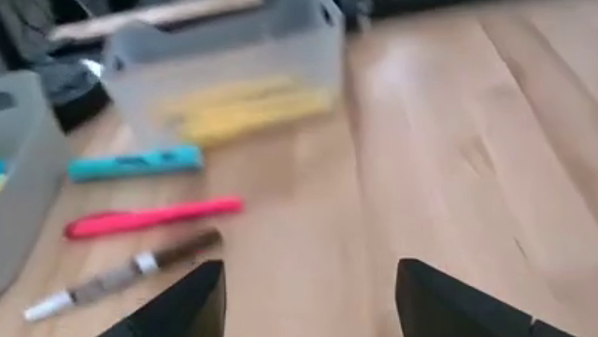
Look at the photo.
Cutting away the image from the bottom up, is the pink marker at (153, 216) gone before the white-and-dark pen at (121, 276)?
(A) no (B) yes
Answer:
(A)
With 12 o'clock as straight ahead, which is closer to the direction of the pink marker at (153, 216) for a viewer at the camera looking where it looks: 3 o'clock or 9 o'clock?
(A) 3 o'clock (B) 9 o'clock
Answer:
(B)
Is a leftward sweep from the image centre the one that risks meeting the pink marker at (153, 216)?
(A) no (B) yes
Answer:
(B)
